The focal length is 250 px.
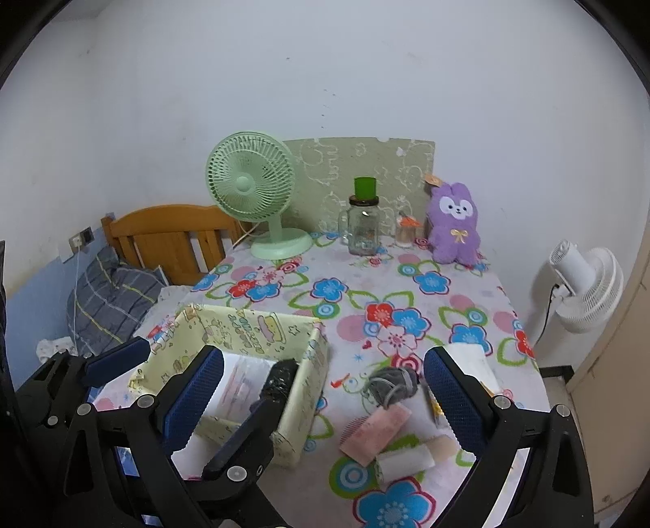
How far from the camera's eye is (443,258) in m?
0.541

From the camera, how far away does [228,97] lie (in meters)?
0.566

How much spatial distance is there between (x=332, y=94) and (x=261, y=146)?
0.275m

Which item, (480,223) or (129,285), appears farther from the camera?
(129,285)

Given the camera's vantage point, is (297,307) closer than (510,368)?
No

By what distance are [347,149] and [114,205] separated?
1.155 m

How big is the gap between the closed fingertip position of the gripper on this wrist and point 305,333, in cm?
16.6

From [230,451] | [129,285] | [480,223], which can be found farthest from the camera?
[129,285]

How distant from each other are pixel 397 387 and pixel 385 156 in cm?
56.4

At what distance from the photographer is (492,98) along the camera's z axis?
0.410 m

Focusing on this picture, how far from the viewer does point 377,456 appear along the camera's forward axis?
0.705 feet

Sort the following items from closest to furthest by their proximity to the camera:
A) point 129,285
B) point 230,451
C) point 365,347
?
1. point 230,451
2. point 365,347
3. point 129,285

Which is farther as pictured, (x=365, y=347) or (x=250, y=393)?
(x=365, y=347)

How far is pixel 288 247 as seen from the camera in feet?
2.067

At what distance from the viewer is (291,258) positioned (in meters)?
0.623

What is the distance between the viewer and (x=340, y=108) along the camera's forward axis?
0.544 metres

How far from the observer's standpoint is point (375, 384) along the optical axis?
27.2 centimetres

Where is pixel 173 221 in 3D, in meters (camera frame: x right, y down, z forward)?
(-0.571, -0.218, 0.814)

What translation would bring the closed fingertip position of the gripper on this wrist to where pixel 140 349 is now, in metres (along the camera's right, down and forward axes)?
(-0.126, 0.012, 0.004)

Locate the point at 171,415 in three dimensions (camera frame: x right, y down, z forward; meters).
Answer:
(-0.049, 0.045, 0.061)

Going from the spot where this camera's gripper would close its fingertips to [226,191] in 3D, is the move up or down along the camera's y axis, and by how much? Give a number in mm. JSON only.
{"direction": "up", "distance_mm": 226}

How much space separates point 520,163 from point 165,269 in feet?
4.528

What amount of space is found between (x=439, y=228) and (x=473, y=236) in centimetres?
9.1

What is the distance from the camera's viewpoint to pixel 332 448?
235 millimetres

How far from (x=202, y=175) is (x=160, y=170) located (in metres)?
0.222

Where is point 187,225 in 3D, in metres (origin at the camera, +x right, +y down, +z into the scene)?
(-0.498, -0.195, 0.809)

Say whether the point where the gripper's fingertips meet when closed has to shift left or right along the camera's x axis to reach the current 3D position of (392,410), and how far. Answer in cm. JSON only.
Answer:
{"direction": "right", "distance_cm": 8.2}
